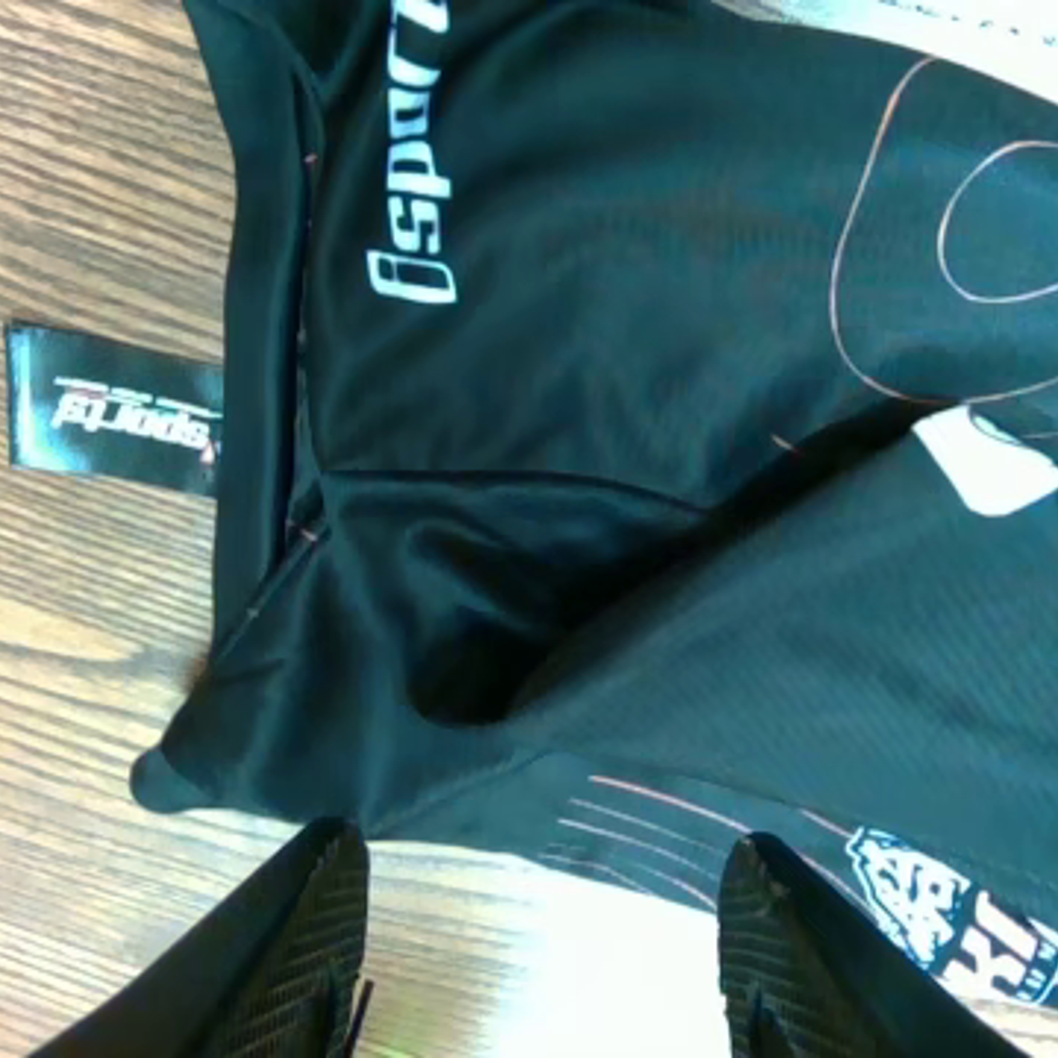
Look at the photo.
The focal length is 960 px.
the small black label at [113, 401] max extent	0.044 m
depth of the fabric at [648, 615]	0.179 m
